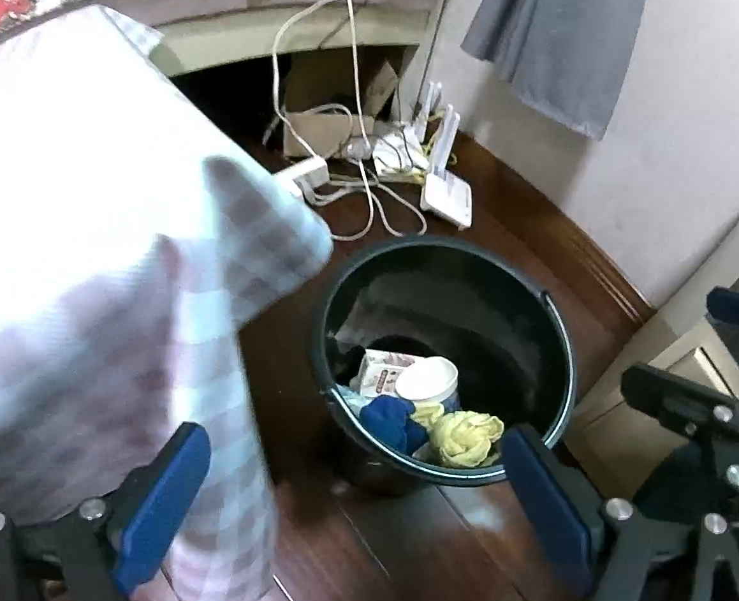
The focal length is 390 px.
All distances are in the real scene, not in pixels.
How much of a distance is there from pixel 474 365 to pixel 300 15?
0.655 meters

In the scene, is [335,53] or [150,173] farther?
[335,53]

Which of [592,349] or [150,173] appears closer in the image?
[150,173]

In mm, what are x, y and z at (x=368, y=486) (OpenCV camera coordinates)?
(0, 233, 452)

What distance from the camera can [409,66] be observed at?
855mm

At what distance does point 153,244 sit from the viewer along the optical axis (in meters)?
0.086

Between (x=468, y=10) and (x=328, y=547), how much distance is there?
3.415 ft

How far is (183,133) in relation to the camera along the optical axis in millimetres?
107

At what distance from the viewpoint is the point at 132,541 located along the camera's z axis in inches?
2.27

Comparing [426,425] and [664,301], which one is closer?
[426,425]

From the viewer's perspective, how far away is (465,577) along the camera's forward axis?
1.322ft

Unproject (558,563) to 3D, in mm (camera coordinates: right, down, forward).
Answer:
(44, 59, 66)

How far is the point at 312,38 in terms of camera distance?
618 mm

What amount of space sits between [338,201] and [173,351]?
2.241 feet

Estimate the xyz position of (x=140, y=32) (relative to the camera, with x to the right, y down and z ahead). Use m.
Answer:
(-0.316, -0.387, 0.385)

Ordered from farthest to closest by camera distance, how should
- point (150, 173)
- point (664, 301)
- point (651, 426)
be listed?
point (664, 301) > point (651, 426) > point (150, 173)

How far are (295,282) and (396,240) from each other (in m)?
0.182

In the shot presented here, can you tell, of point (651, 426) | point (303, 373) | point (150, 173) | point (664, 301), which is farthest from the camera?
point (664, 301)

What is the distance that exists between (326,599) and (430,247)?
1.393 feet

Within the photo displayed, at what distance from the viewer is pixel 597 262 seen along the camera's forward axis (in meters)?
0.732

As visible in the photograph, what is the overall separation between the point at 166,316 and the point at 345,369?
40.5cm

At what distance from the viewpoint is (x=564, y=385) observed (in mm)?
312

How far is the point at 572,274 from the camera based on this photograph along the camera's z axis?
751mm
